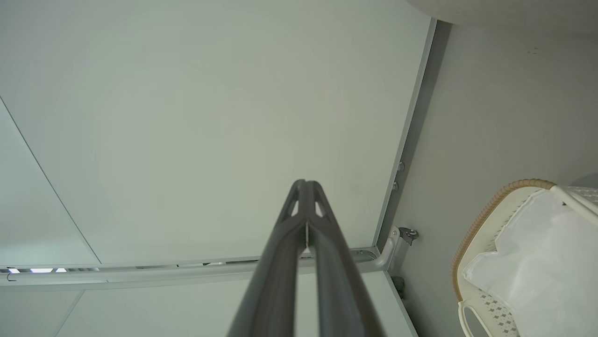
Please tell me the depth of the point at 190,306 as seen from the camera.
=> 76.0 cm.
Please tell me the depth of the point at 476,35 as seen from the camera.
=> 54.5 cm.
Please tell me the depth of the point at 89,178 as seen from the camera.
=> 72.2 cm.
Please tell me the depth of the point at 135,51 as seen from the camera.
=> 56.6 cm.
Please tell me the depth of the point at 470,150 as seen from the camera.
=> 58.3 cm.
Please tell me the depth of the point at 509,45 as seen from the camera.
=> 46.5 cm.
